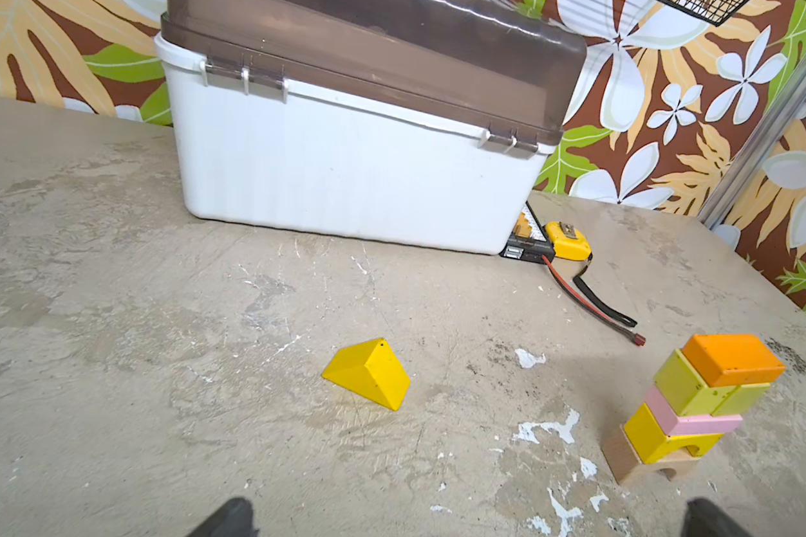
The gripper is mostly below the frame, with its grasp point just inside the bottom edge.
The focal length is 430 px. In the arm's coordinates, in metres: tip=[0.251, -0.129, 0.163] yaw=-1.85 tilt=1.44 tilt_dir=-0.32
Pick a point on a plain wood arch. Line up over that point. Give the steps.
Plain wood arch: at (631, 466)
Where the gripper would land: below the image
Gap right in the image: about 0.170 m
Gap up in the image: about 0.131 m
Image right, in the arm's axes = (cos(yaw), sin(yaw)) = (cos(-1.85), sin(-1.85)) = (-0.276, -0.961)
Image up, in the arm's axes = (-sin(yaw), cos(yaw)) = (0.961, -0.276)
Move = gap right * image right + gap up * image up = 0.170 * (-0.276, -0.961) + 0.131 * (0.961, -0.276) = (0.079, -0.200) m
Target = tip + move = (0.251, -0.129) + (0.079, -0.200) = (0.330, -0.329) m
Length of the move = sqrt(0.079^2 + (-0.200)^2) = 0.215 m
Lined up already (within 0.02 m)? 0.215 >= 0.02, so no
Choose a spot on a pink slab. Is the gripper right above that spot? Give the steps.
Pink slab: at (703, 422)
Where the gripper would land: below the image
Gap right in the image: about 0.193 m
Gap up in the image: about 0.133 m
Image right, in the arm's axes = (cos(yaw), sin(yaw)) = (cos(-1.85), sin(-1.85)) = (-0.276, -0.961)
Image up, in the arm's axes = (-sin(yaw), cos(yaw)) = (0.961, -0.276)
Move = gap right * image right + gap up * image up = 0.193 * (-0.276, -0.961) + 0.133 * (0.961, -0.276) = (0.075, -0.222) m
Target = tip + move = (0.251, -0.129) + (0.075, -0.222) = (0.326, -0.351) m
Length of the move = sqrt(0.075^2 + (-0.222)^2) = 0.234 m
Lined up (within 0.02 m)? 0.234 >= 0.02, so no
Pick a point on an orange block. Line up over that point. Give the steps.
Orange block: at (729, 360)
Where the gripper would land: below the image
Gap right in the image: about 0.179 m
Gap up in the image: about 0.137 m
Image right, in the arm's axes = (cos(yaw), sin(yaw)) = (cos(-1.85), sin(-1.85)) = (-0.276, -0.961)
Image up, in the arm's axes = (-sin(yaw), cos(yaw)) = (0.961, -0.276)
Move = gap right * image right + gap up * image up = 0.179 * (-0.276, -0.961) + 0.137 * (0.961, -0.276) = (0.082, -0.210) m
Target = tip + move = (0.251, -0.129) + (0.082, -0.210) = (0.333, -0.339) m
Length of the move = sqrt(0.082^2 + (-0.210)^2) = 0.225 m
Lined up already (within 0.02 m)? 0.225 >= 0.02, so no
